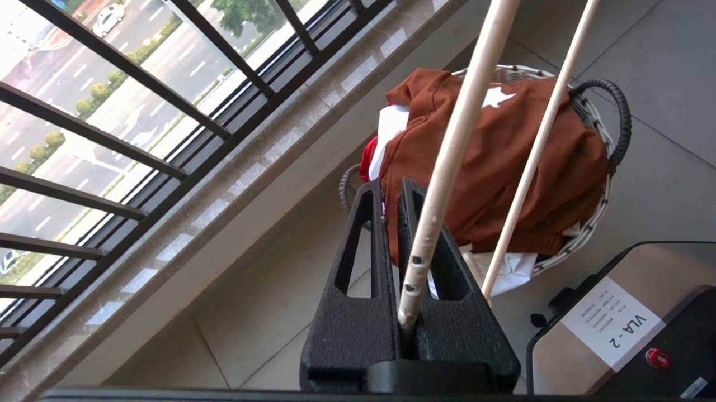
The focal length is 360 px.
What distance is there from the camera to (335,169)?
0.97 metres

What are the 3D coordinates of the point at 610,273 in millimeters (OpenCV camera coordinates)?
(386, 106, 556)

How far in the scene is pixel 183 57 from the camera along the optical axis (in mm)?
628

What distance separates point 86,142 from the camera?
62.7 centimetres

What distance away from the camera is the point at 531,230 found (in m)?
0.50

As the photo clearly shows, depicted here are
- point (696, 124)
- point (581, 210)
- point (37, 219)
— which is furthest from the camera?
point (696, 124)

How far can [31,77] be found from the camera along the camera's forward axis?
1.675 feet

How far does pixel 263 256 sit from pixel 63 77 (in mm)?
621

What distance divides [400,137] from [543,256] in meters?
0.27

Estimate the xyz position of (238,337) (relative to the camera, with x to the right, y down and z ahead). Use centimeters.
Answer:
(-32.7, 36.3, 99.1)

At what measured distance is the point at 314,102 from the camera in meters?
0.79

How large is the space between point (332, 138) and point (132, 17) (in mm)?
434

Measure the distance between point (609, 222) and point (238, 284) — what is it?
0.94 m

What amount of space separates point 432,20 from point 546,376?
69.2cm

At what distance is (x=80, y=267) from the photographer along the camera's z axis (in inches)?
30.93

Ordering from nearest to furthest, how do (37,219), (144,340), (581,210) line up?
1. (581,210)
2. (37,219)
3. (144,340)

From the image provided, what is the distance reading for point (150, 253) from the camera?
0.82 metres

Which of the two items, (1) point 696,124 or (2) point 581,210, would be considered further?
(1) point 696,124

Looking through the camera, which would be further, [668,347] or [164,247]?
[164,247]

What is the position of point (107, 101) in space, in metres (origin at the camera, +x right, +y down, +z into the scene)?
(-0.417, -0.171, 0.603)

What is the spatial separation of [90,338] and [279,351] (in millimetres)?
426

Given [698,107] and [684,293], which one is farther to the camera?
[698,107]

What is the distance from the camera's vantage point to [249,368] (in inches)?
37.80
